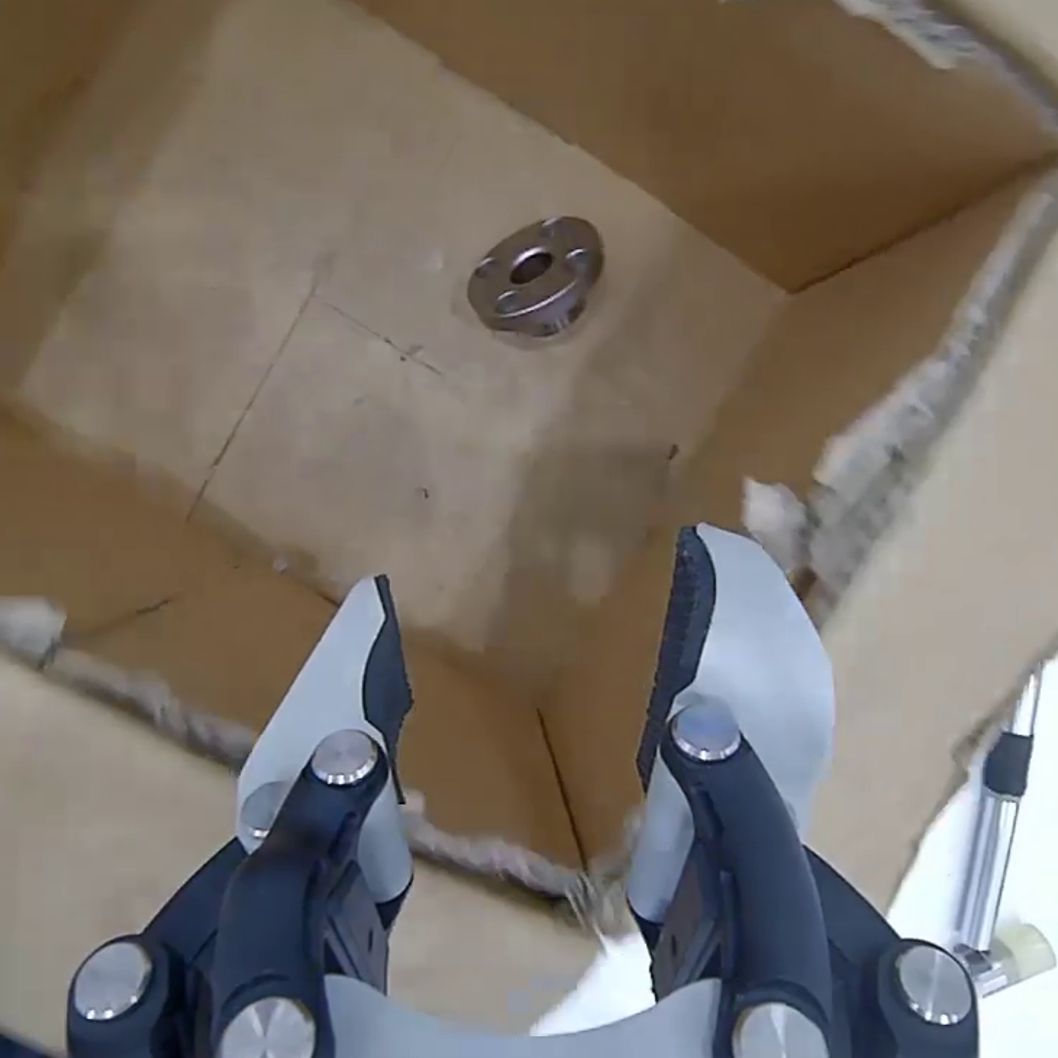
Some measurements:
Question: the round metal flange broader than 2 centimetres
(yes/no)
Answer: Yes.

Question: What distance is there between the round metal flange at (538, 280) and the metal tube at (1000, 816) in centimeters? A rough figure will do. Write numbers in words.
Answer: Thirty-seven centimetres.

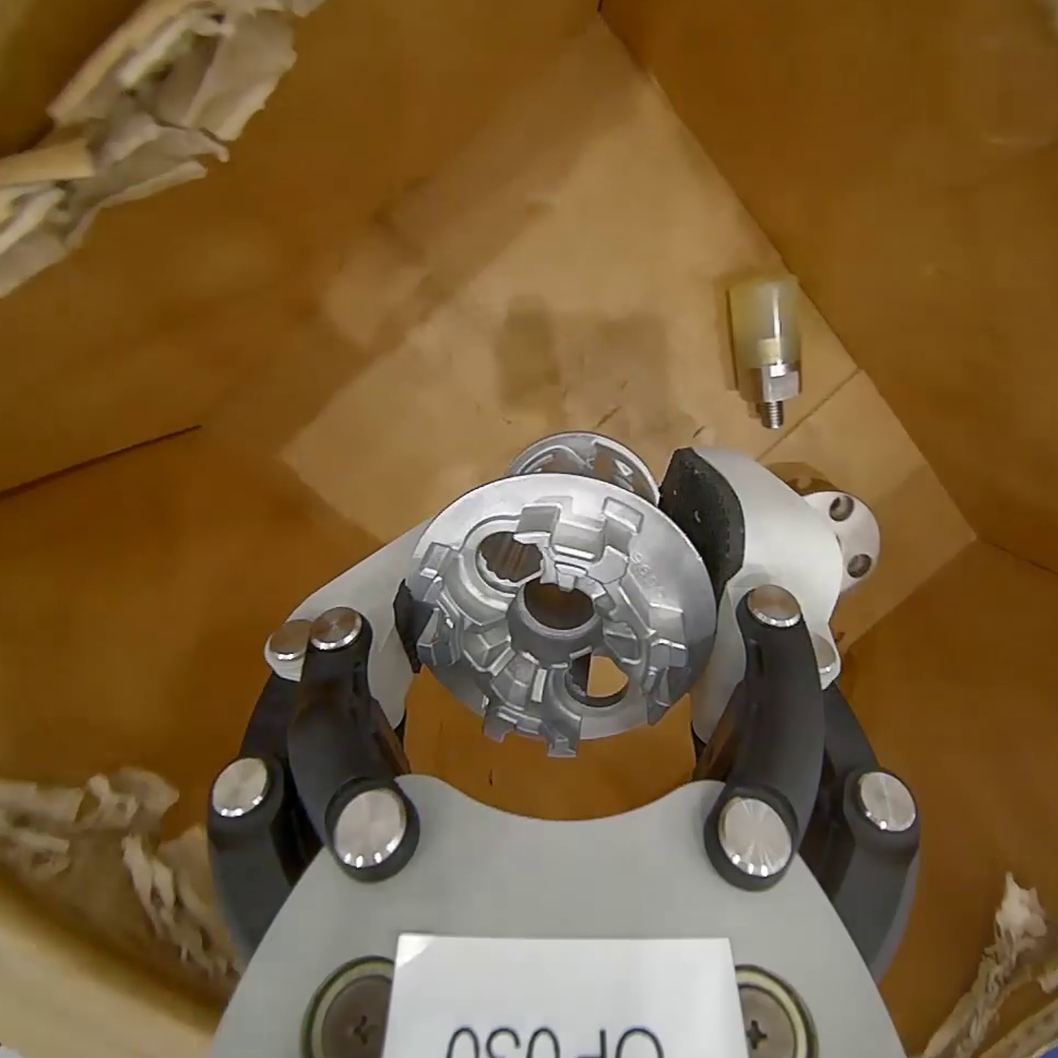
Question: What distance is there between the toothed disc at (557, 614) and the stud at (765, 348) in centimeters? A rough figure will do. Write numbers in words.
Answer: Fifteen centimetres.

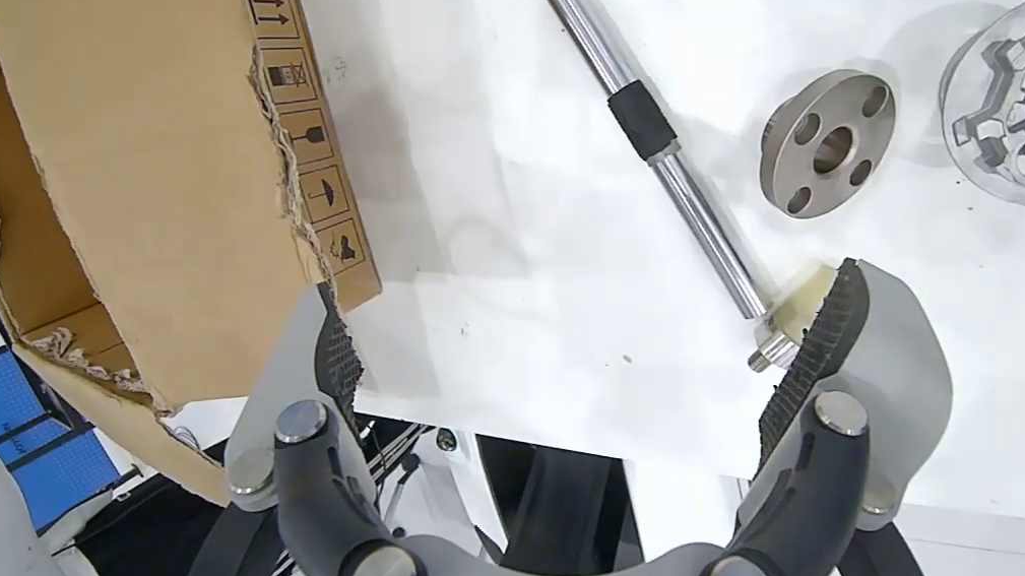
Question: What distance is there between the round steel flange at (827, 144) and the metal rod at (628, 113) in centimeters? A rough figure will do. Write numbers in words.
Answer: Nine centimetres.

